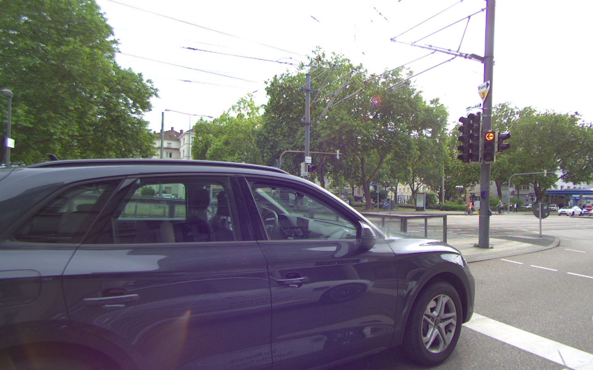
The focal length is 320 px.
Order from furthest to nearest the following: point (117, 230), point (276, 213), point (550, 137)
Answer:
1. point (550, 137)
2. point (276, 213)
3. point (117, 230)

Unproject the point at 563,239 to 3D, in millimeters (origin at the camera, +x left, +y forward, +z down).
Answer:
(-9500, 11212, 1874)

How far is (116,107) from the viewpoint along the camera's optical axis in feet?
107

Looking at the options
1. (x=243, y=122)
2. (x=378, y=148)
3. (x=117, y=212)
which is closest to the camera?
(x=117, y=212)

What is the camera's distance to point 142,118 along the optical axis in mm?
31974

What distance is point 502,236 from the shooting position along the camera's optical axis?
10912mm

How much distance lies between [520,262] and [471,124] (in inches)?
155

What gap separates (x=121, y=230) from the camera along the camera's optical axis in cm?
283

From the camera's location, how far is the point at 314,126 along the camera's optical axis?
41.1m

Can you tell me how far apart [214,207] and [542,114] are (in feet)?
239

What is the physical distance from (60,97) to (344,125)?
25.2m

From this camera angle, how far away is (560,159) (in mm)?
57810

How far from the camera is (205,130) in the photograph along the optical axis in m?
65.9

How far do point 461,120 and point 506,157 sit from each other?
209 feet

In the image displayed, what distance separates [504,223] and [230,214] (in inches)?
780

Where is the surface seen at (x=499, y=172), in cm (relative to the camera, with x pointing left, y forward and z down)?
(-4229, 6603, -240)

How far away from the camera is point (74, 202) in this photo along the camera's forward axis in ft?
6.03

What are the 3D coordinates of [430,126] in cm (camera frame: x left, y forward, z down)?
(-1751, 4160, -739)

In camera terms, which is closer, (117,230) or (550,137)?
(117,230)

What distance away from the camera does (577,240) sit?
36.8ft

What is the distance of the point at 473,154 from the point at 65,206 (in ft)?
31.2

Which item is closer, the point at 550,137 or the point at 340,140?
the point at 340,140

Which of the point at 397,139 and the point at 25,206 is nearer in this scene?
the point at 25,206
